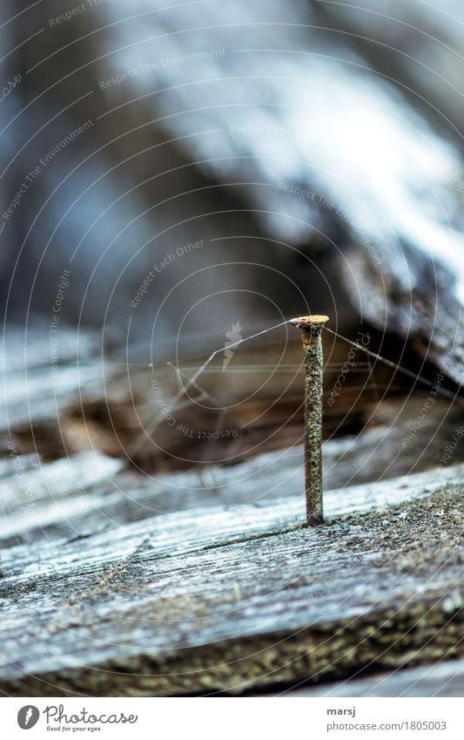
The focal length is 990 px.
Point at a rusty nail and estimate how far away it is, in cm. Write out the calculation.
Location: (312, 413)
Endpoints: (312, 315), (313, 525)
Size in pixels = √((313 − 312)² + (525 − 315)²) = 210 px
Actual size ≈ 5.0 cm
Distance = focal length × actual size / size in pixels = 990 × 5.0 / 210 = 23.6 cm
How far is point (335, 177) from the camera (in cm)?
30.7
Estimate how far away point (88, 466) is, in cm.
30.3
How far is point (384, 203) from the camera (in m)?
0.30
